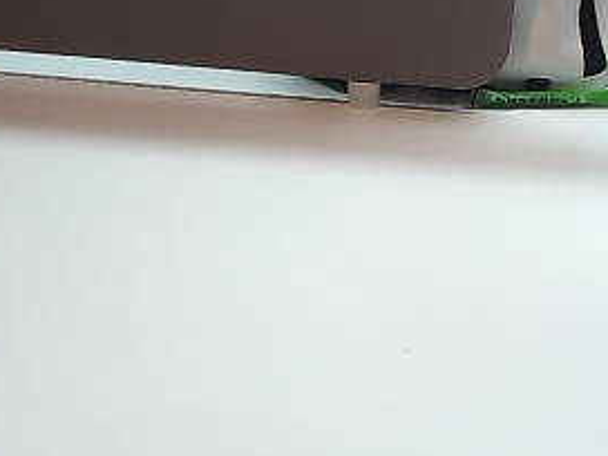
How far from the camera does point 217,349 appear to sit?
45.2cm

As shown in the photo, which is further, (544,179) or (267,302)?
(544,179)

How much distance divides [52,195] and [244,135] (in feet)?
0.465

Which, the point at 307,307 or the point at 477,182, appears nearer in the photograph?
the point at 307,307

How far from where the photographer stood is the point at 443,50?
0.707m

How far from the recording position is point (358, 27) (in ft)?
2.327

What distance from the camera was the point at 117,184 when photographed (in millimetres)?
605

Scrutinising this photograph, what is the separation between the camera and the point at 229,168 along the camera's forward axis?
629 millimetres

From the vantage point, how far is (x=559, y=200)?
1.974ft

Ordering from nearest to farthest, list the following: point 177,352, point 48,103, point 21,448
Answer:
point 21,448, point 177,352, point 48,103

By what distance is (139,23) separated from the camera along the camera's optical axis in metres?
0.734

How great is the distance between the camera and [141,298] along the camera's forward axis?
490 millimetres

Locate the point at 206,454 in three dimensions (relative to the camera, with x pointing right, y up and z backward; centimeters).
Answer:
(-3.5, -8.4, -39.0)

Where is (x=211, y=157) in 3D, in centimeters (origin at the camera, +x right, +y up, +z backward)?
(-5.8, 4.5, -64.7)

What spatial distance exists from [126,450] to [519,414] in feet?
0.505

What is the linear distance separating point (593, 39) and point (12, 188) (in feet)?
1.428

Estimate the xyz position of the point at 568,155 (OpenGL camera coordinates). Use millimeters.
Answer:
(177, 48, -665)

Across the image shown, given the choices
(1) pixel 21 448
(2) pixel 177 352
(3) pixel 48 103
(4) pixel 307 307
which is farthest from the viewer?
(3) pixel 48 103

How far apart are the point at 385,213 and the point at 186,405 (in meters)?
0.202

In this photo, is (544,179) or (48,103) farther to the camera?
(48,103)

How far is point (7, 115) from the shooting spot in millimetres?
701

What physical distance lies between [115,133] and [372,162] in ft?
0.558

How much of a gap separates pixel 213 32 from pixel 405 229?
249mm
